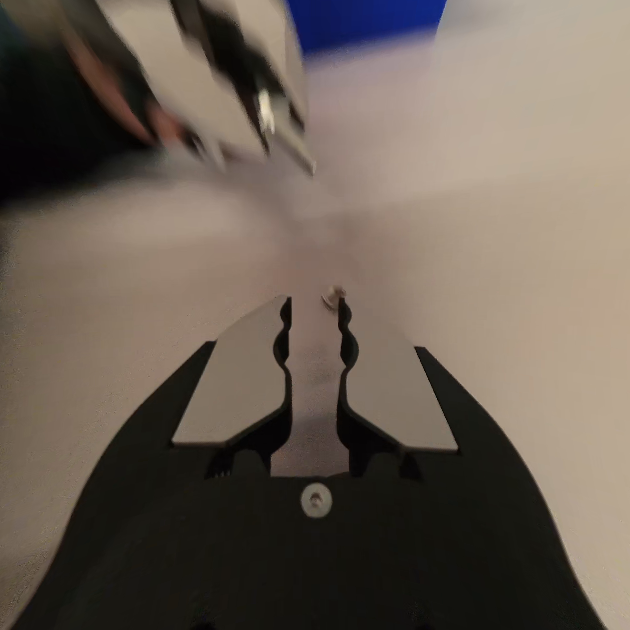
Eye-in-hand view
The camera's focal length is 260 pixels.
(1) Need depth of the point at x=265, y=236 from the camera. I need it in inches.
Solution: 7.9 inches.
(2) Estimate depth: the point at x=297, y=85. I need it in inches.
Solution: 4.5 inches.
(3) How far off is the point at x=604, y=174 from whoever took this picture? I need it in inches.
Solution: 7.6 inches.
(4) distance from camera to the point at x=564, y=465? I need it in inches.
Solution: 5.3 inches.
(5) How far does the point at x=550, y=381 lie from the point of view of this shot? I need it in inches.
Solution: 5.9 inches.
